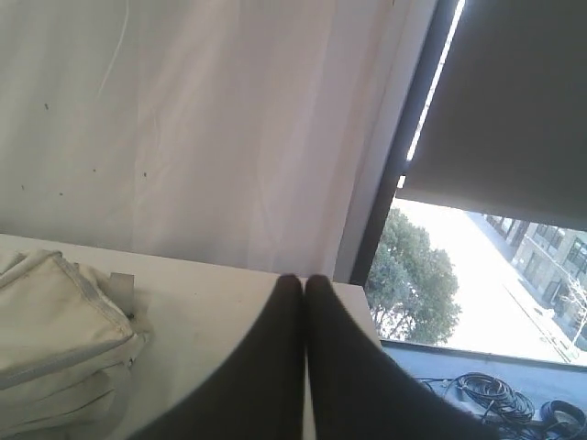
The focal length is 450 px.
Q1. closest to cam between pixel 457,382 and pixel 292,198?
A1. pixel 292,198

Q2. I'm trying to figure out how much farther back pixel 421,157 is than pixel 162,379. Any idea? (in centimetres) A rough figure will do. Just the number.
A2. 54

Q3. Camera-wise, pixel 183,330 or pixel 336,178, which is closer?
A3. pixel 183,330

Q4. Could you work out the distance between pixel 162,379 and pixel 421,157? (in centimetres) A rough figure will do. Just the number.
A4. 85

